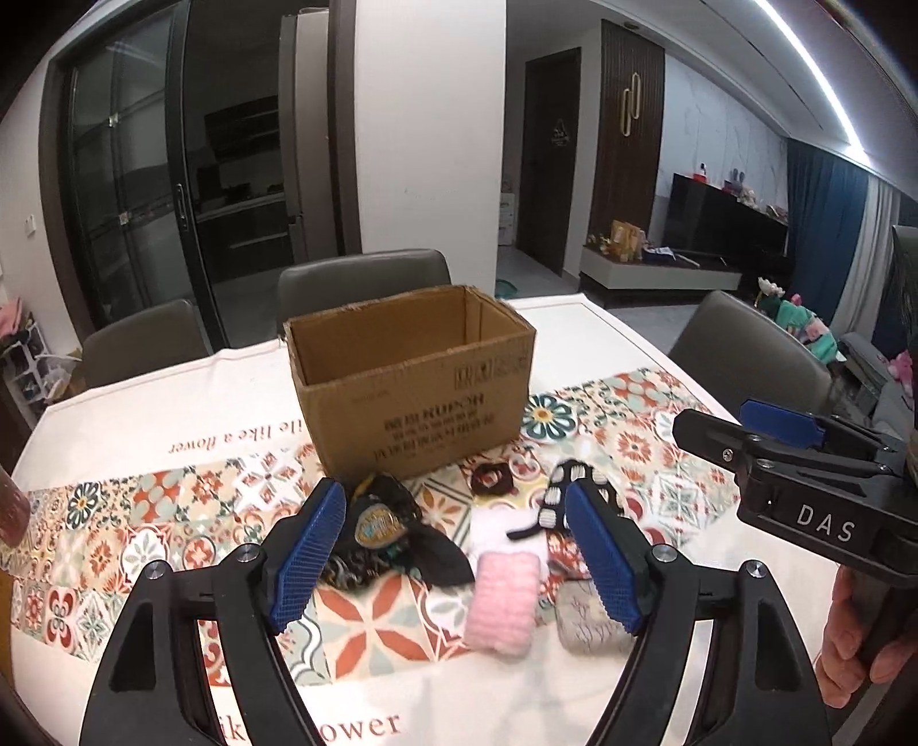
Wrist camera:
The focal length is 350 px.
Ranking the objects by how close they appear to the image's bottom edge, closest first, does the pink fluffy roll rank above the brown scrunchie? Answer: yes
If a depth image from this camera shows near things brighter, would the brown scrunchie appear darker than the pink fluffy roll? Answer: yes
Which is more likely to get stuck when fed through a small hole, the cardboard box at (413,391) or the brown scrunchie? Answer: the cardboard box
